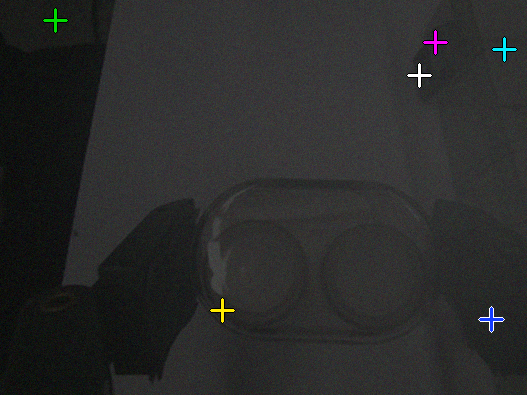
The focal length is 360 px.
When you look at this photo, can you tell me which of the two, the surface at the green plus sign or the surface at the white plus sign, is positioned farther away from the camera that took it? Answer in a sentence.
Comparing how far the surface at the green plus sign and the surface at the white plus sign are from the camera, the farther is the surface at the green plus sign.
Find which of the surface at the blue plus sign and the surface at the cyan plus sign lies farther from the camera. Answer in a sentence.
Between the surface at the blue plus sign and the surface at the cyan plus sign, the more distant from the lens is the surface at the cyan plus sign.
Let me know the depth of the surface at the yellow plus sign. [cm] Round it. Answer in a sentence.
The camera sees the surface at the yellow plus sign at a depth of 8 cm.
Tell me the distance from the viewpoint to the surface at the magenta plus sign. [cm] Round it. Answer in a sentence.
Seen from the camera, the surface at the magenta plus sign lies at a depth of 17 cm.
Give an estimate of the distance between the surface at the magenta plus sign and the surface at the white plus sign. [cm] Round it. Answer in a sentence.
The surface at the magenta plus sign and the surface at the white plus sign sit about 2 cm from each other.
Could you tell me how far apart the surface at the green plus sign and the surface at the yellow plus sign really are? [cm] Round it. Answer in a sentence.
distance from the surface at the green plus sign to the surface at the yellow plus sign is roughly 123 cm
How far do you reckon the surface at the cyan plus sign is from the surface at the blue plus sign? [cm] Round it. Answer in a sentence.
Taking depth into account, the surface at the cyan plus sign and the surface at the blue plus sign are 13 cm apart.
